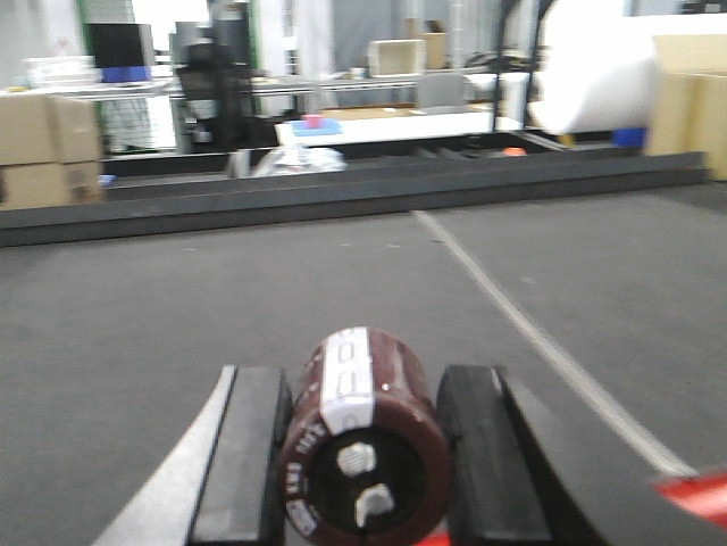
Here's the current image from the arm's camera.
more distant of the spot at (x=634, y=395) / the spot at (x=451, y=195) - the spot at (x=451, y=195)
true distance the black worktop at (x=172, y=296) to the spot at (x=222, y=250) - 203 mm
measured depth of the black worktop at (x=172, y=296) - 912 mm
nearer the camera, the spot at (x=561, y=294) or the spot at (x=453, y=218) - the spot at (x=561, y=294)
